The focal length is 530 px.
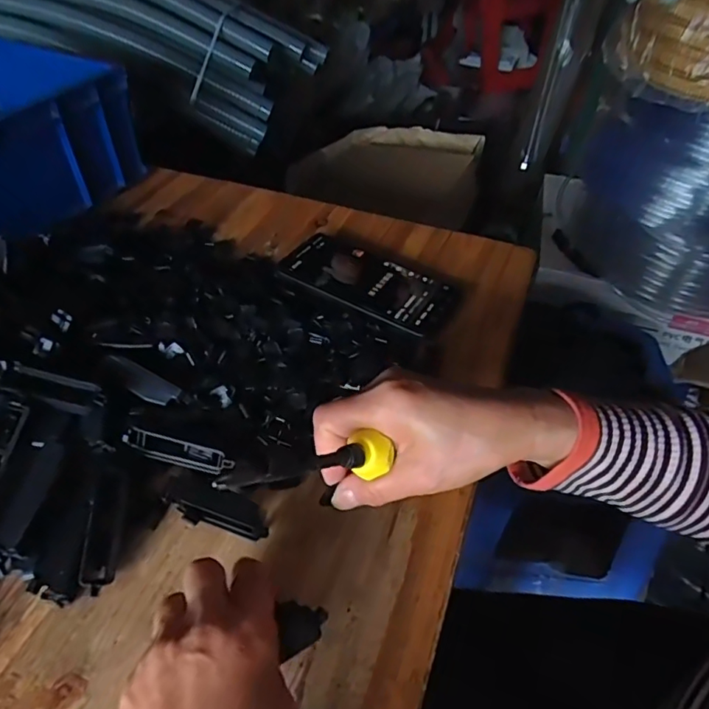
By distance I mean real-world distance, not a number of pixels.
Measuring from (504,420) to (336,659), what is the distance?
156 millimetres

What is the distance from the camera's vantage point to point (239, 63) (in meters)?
0.804

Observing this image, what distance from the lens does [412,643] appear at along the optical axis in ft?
0.955

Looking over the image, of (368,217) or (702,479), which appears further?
(368,217)

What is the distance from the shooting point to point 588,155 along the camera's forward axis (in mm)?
1075

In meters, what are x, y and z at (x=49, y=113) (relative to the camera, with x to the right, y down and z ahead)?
(-0.297, -0.235, 0.512)

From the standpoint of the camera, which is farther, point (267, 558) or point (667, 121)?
point (667, 121)

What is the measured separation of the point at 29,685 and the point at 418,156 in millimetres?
1019

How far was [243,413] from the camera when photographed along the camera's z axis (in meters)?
0.378

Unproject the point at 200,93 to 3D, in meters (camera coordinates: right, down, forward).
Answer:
(-0.239, -0.407, 0.816)

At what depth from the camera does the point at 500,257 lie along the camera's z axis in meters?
0.538

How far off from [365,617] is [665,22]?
2.597 feet

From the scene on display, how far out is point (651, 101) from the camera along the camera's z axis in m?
0.724

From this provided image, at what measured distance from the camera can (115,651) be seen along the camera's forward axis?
293mm

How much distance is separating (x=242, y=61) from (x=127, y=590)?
76.8 centimetres

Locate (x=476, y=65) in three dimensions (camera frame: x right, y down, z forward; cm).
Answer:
(53.8, -127.2, 228.6)

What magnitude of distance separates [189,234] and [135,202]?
10.4 cm

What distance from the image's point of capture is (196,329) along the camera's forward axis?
1.368ft

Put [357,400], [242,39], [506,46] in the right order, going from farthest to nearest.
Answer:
[506,46] > [242,39] > [357,400]

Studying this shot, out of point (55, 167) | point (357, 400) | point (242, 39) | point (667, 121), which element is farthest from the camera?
point (242, 39)

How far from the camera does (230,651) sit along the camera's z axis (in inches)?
8.71

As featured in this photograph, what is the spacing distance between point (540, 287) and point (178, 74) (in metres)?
0.680

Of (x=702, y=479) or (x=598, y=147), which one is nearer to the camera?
(x=702, y=479)
